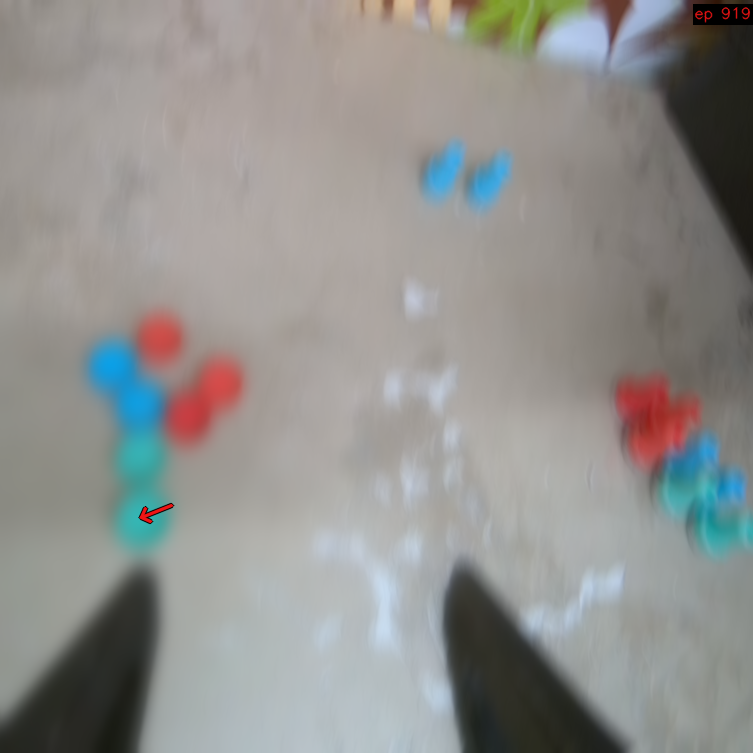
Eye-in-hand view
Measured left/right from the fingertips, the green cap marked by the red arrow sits 9 cm left.
